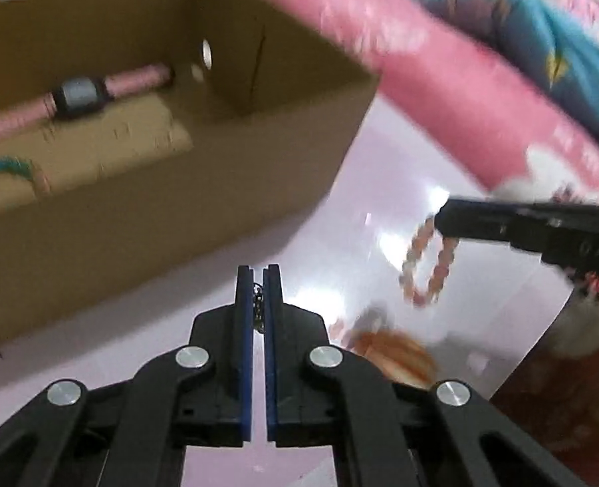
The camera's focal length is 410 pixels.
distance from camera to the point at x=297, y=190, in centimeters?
It's 26.2 cm away.
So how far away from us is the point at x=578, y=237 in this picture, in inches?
About 5.2 in from the camera.
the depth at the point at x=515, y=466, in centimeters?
Depth: 5.7 cm.
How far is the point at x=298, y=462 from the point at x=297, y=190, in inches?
About 6.5 in.
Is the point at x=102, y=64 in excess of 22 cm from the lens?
yes
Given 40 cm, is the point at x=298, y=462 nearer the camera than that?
yes
